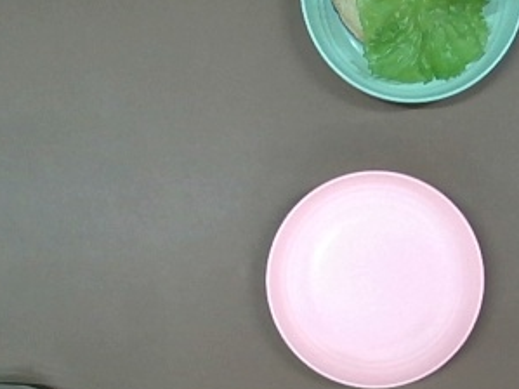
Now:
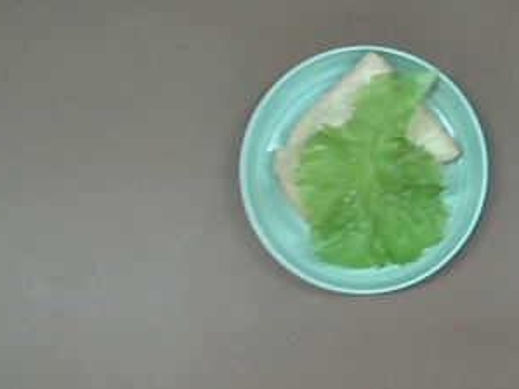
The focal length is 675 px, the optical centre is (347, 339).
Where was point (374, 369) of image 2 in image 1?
[420, 178]
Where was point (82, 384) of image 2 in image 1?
[152, 196]
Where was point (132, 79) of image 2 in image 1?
out of view
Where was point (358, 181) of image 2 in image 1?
out of view
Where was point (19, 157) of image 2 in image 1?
out of view
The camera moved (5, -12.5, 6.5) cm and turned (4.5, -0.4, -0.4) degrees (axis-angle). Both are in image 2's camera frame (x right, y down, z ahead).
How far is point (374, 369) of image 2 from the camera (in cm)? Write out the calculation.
Same point in image 1: (420, 178)
Lens distortion: small
Corrected for the turn = (420, 178) rotated by (-4.5, 0.4, 0.4) degrees = (425, 234)
Shift in y = 234 − 369 = -135 px
Pixels from centre = 234 − 339 = -105 px
Depth = (focal length × move down − pixels from centre × move ahead) ÷ shift = (675 × (-12.5) − (-105) × 6.5) ÷ (-135) = (-8437.5 − (-682.5)) ÷ (-135) = -7755 ÷ (-135) = 57.4 cm
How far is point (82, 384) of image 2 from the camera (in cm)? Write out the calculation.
Same point in image 1: (152, 196)
Lens distortion: small
Corrected for the turn = (152, 196) rotated by (-4.5, 0.4, 0.4) degrees = (160, 250)
Shift in y = 250 − 384 = -134 px
Pixels from centre = 250 − 339 = -89 px
Depth = (focal length × move down − pixels from centre × move ahead) ÷ shift = (675 × (-12.5) − (-89) × 6.5) ÷ (-134) = (-8437.5 − (-578.5)) ÷ (-134) = -7859 ÷ (-134) = 58.6 cm
